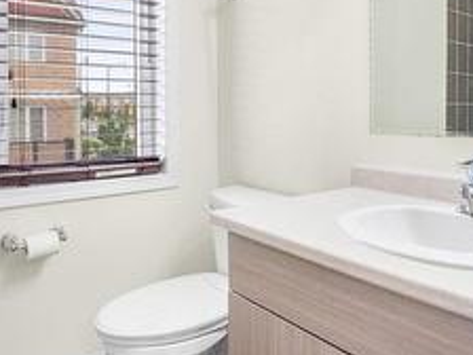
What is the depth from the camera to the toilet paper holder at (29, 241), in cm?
154.2
